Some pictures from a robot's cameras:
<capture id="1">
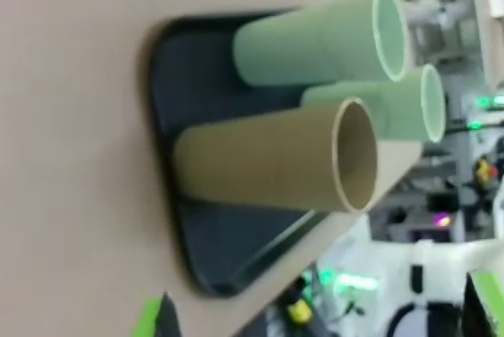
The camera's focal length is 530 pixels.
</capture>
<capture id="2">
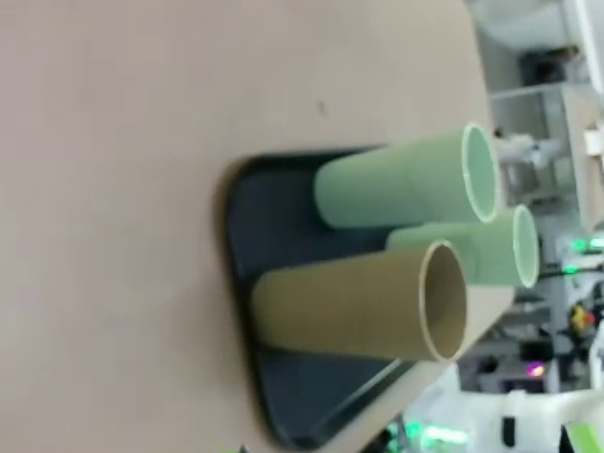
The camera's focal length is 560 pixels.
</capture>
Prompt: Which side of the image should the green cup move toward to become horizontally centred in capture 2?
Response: Left

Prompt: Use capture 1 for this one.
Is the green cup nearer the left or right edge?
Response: Right

